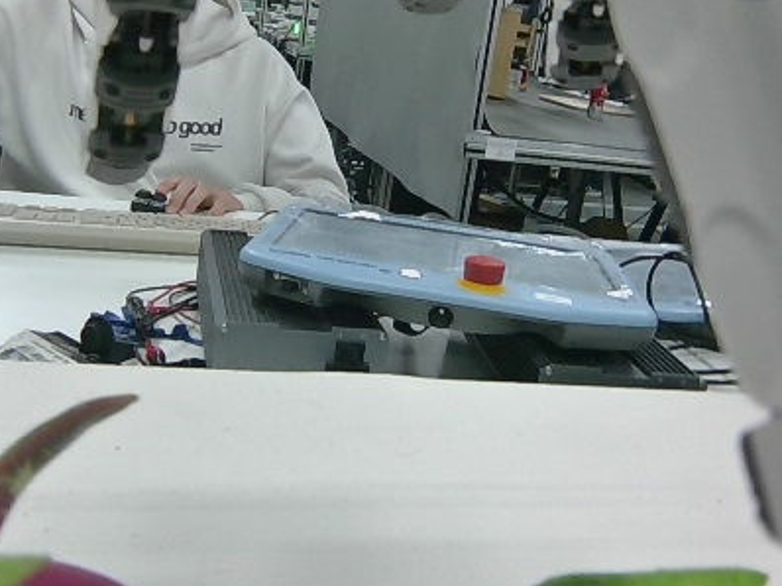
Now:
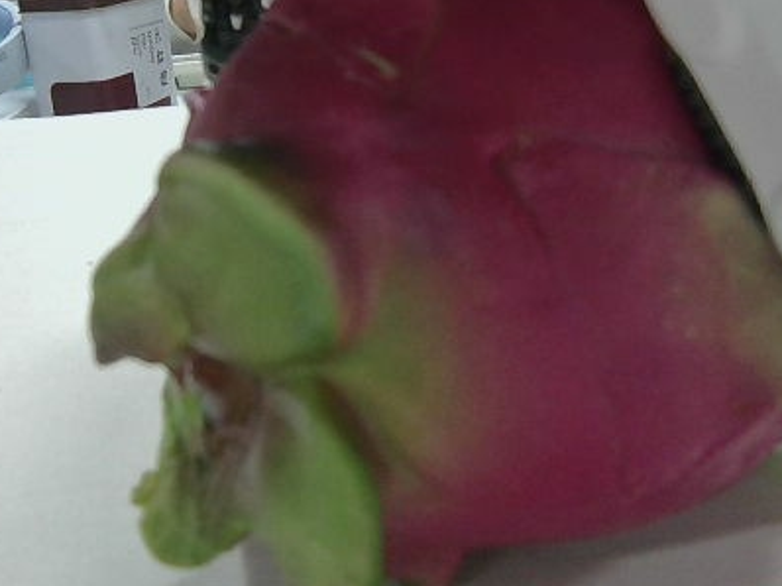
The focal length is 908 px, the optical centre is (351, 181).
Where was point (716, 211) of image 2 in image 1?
out of view
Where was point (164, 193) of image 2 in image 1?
out of view
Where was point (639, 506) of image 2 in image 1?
out of view
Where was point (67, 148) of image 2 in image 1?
out of view
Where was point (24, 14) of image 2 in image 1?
out of view
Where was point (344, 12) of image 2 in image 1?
out of view
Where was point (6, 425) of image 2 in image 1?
out of view
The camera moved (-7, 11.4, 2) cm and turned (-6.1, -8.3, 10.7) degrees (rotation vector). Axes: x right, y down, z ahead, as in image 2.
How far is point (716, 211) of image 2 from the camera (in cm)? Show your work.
Match in image 1: out of view, so can't triangulate
Estimated depth ≈ 9.5 cm
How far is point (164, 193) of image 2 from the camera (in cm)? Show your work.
Match in image 1: out of view, so can't triangulate
Estimated depth ≈ 8.9 cm
